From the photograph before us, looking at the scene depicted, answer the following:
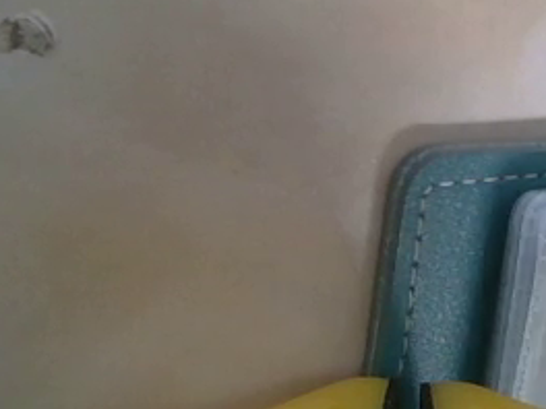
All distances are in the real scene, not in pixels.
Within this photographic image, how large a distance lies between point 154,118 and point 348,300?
0.031 m

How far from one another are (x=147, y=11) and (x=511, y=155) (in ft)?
0.146

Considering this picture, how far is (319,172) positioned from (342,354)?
23 millimetres

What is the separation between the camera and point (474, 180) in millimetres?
90

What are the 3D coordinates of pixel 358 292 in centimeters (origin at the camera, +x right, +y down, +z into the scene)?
(1.0, 1.0, 9.2)

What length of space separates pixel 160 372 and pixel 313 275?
0.018m

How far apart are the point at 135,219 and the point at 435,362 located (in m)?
0.042

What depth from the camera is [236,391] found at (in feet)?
0.293

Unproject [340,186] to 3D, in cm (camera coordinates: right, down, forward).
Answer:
(0.7, -0.2, 8.5)

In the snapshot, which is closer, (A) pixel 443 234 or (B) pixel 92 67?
(B) pixel 92 67

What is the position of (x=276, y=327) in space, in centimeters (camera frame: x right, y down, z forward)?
(0.1, 1.3, 8.9)

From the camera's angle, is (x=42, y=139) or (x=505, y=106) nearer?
(x=42, y=139)

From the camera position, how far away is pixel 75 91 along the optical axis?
0.071 m

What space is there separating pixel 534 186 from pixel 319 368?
33 millimetres

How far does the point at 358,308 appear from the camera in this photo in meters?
0.093

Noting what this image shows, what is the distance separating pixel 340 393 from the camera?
0.284 feet

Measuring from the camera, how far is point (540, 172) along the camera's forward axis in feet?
0.308

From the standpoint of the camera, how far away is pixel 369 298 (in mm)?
93

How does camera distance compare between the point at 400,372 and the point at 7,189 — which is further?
the point at 400,372

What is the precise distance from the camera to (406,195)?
8.8cm

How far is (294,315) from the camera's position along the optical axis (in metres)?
0.089
